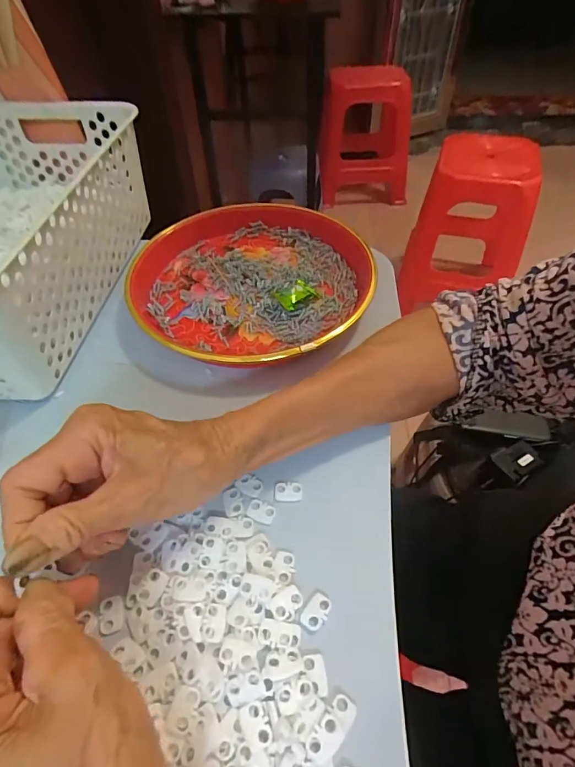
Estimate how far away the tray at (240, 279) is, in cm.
38.8
